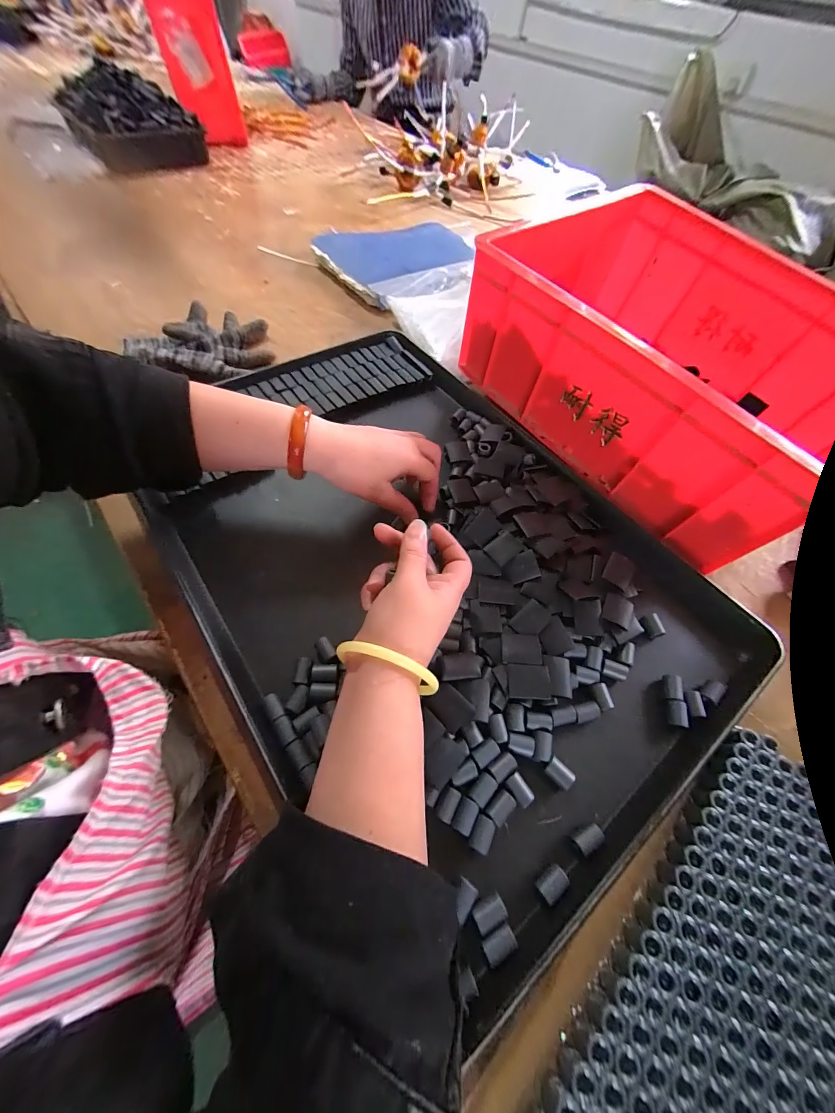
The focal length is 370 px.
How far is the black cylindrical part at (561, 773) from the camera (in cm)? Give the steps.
Edge pixels: (547, 763), (572, 786)
Physical size: about 2.5 cm
Size in the image = sqrt((572 - 547)^2 + (786 - 763)^2) = 34 px
Distance = focal length * physical size / size in the image = 370 * 2.5 / 34 = 27.2 cm
